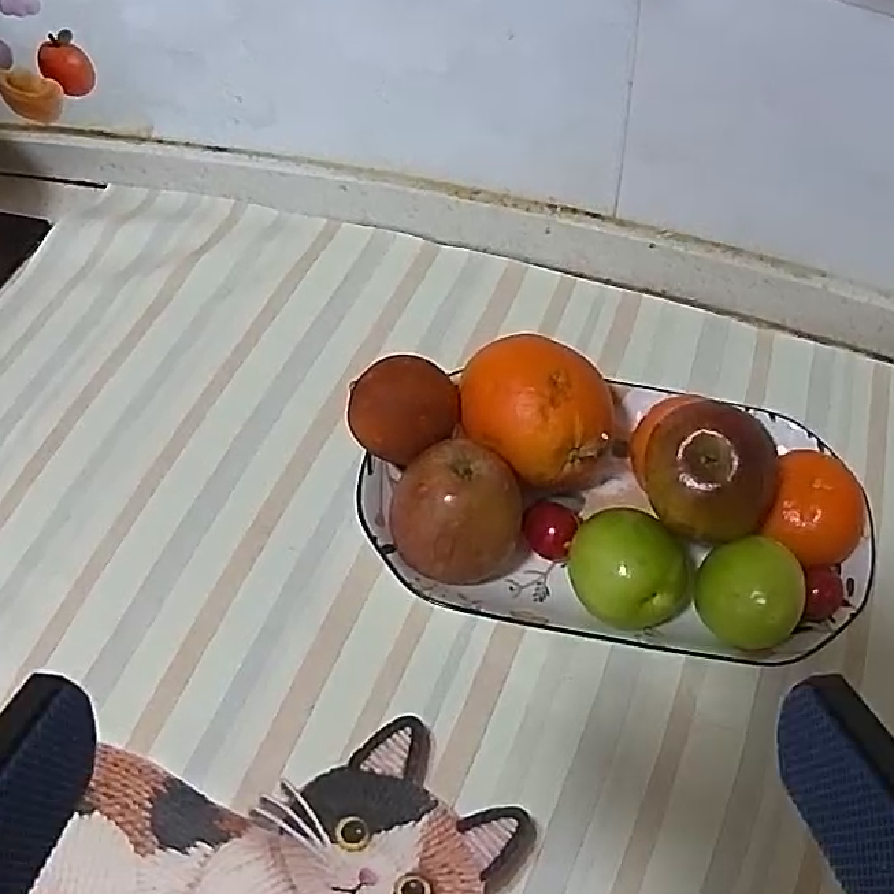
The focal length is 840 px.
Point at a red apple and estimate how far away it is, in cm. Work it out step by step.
Location: (457, 514)
Endpoints: (450, 584), (460, 438)
Apparent size = √((460 - 450)² + (584 - 438)²) = 146 px
Physical size ≈ 6.8 cm
Depth = focal length × physical size / apparent size = 840 × 6.8 / 146 = 39.1 cm
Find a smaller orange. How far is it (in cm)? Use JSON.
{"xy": [820, 509], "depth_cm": 37.6}
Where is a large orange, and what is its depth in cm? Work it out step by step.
Location: (537, 411)
Endpoints: (503, 459), (583, 356)
Apparent size = √((583 - 503)² + (459 - 356)²) = 130 px
Physical size ≈ 6.5 cm
Depth = focal length × physical size / apparent size = 840 × 6.5 / 130 = 42.0 cm
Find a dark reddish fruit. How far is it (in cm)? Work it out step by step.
Location: (403, 407)
Endpoints: (355, 438), (449, 376)
Apparent size = √((449 - 355)² + (438 - 376)²) = 113 px
Physical size ≈ 5.5 cm
Depth = focal length × physical size / apparent size = 840 × 5.5 / 113 = 40.9 cm
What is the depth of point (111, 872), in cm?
33.3
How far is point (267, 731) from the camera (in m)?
0.378
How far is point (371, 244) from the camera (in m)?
0.588
